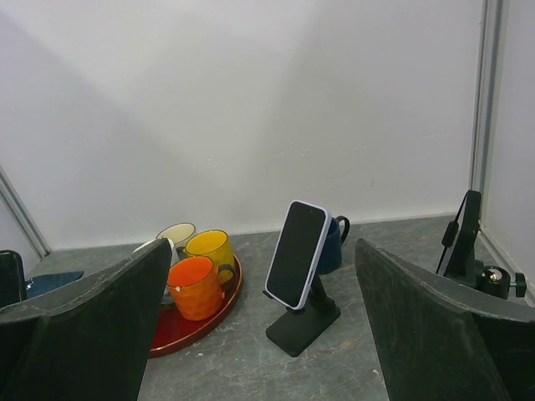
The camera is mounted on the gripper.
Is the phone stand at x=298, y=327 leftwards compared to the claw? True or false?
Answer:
False.
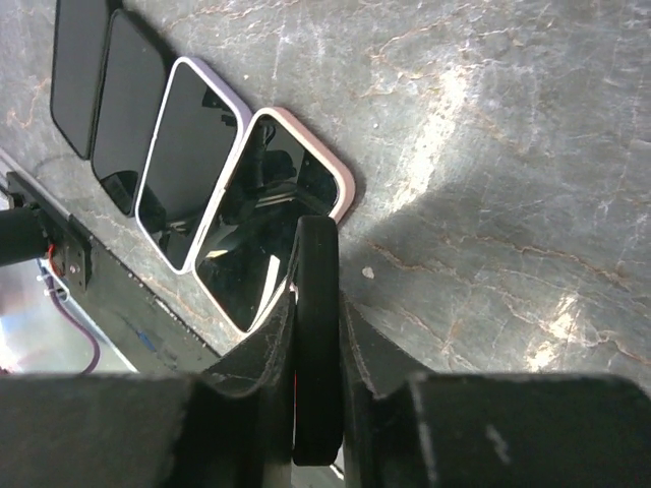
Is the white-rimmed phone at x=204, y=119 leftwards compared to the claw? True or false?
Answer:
True.
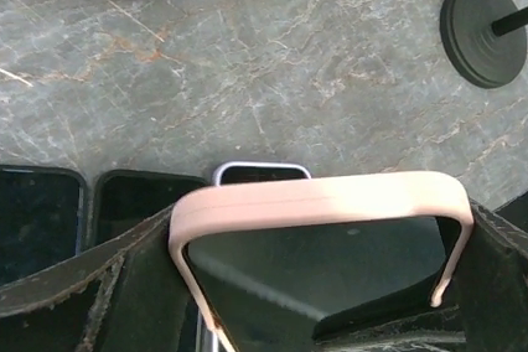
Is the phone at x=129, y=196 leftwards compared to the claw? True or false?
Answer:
True.
